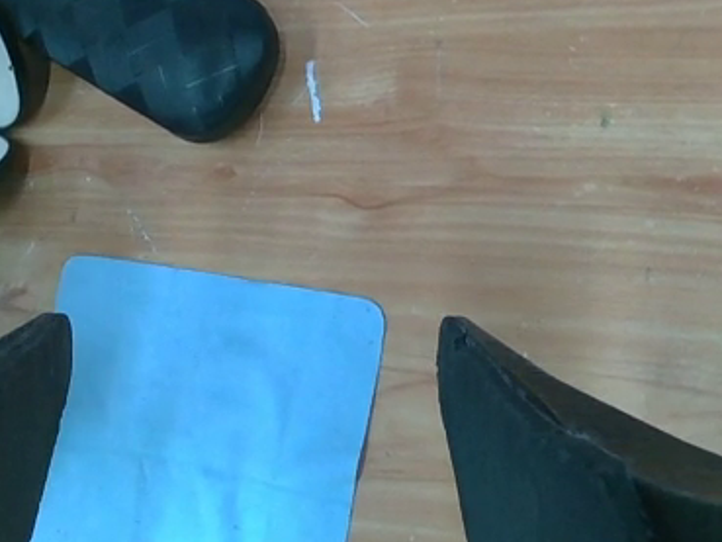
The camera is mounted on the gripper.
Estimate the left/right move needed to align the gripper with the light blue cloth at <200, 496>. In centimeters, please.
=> 2.5 centimeters left, approximately.
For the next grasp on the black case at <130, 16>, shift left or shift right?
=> My answer: left.
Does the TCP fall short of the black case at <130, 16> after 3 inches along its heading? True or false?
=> true
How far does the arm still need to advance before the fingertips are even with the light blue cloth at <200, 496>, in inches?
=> The light blue cloth at <200, 496>: 1.1 inches.
